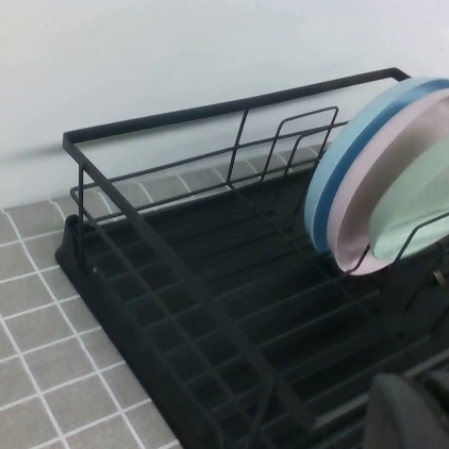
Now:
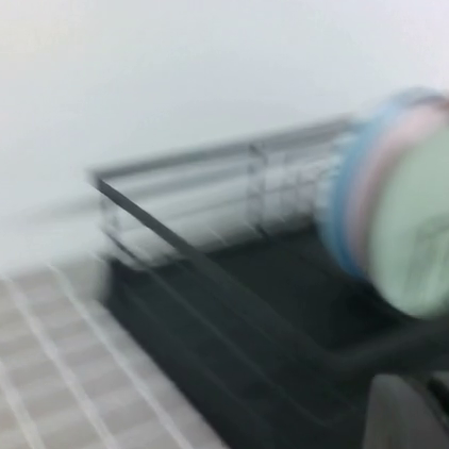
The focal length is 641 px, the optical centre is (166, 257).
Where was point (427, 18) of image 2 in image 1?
out of view
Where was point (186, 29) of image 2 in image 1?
out of view
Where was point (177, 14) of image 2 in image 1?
out of view
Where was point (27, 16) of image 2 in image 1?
out of view
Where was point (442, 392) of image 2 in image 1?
on the gripper
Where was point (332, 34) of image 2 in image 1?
out of view
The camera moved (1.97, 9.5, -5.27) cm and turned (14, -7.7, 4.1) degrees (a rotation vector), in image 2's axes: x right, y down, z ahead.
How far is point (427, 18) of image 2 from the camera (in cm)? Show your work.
In image 1: out of view, so can't triangulate
Depth by eye ≈ 69.5 cm
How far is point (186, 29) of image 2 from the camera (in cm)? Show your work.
In image 1: out of view, so can't triangulate
Depth by eye ≈ 58.2 cm
